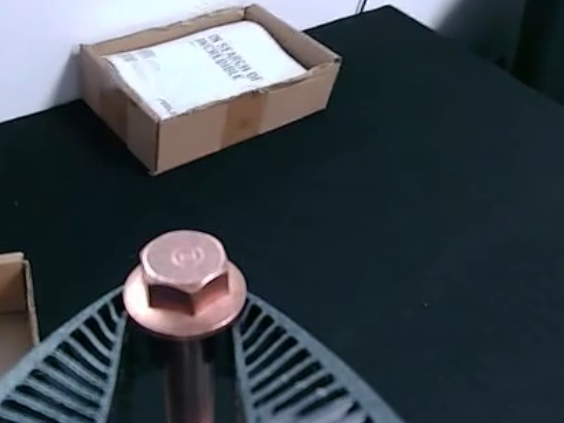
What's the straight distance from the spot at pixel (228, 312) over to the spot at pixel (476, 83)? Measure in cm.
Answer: 64
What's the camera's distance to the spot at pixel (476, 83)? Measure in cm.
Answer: 69
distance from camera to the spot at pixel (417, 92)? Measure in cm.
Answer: 66
